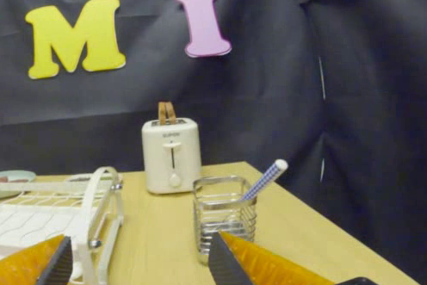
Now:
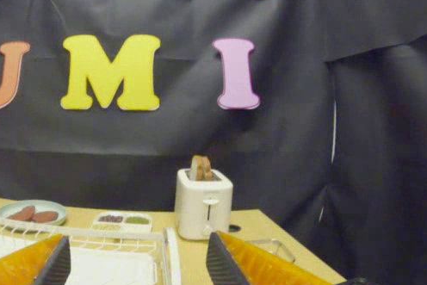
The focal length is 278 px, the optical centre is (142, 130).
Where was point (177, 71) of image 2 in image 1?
[141, 27]
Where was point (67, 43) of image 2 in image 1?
[29, 17]
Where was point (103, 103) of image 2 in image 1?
[69, 68]
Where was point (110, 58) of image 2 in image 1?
[72, 24]
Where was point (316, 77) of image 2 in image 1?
[291, 20]
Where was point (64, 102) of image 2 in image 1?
[31, 73]
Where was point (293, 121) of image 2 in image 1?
[273, 67]
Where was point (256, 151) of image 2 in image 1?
[236, 100]
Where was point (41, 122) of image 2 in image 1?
[13, 96]
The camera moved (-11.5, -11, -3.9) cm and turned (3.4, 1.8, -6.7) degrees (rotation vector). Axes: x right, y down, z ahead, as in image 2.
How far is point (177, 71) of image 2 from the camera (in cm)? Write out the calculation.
In image 1: (141, 27)
Lens distortion: too large to triangulate
Depth by eye ≈ 94.7 cm
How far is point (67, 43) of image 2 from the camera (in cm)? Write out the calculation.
In image 1: (29, 17)
Lens distortion: too large to triangulate
Depth by eye ≈ 93.6 cm
